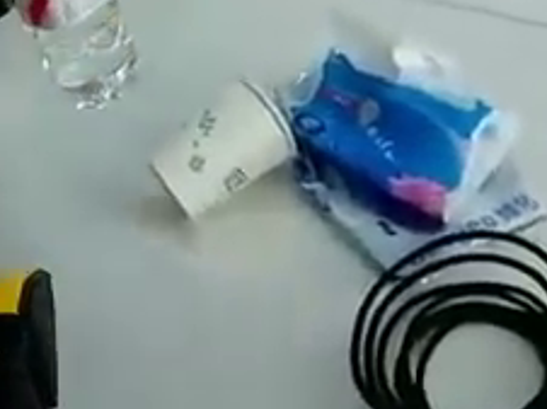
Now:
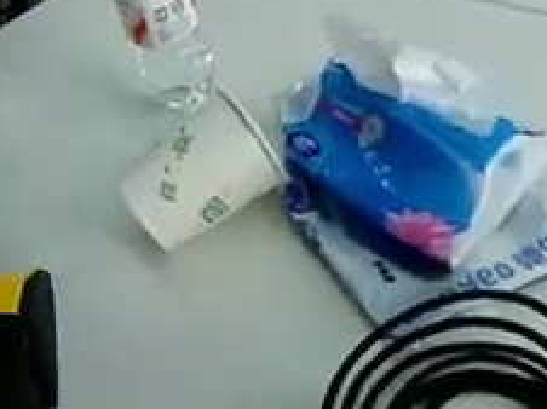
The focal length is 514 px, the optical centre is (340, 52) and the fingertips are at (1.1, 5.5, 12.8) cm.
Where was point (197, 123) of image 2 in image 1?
[219, 104]
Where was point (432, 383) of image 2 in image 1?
[439, 313]
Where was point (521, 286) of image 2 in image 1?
[505, 231]
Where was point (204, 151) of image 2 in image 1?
[227, 128]
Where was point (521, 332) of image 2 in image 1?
[512, 265]
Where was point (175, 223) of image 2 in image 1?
[202, 193]
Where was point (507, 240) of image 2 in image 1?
[488, 198]
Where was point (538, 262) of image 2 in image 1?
[515, 215]
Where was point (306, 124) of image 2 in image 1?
[309, 107]
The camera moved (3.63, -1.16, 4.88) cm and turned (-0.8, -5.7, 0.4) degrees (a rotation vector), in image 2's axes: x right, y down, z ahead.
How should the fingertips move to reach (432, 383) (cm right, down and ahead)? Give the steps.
Match in image 1: (439, 313)
Lens distortion: too large to triangulate
Estimated depth: about 19.4 cm
Right of the camera: about 4.1 cm
Down from the camera: about 14.9 cm
Offset = (right, down, depth) - fingertips = (4.1, 14.9, 19.4) - (1.1, 5.5, 12.8) = (3.0, 9.4, 6.6) cm
Between the fingers? no
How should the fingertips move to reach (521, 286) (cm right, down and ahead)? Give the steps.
Match in image 1: (505, 231)
Lens distortion: too large to triangulate
Estimated depth: about 21.9 cm
Right of the camera: about 8.7 cm
Down from the camera: about 11.3 cm
Offset = (right, down, depth) - fingertips = (8.7, 11.3, 21.9) - (1.1, 5.5, 12.8) = (7.6, 5.8, 9.1) cm
Between the fingers? no
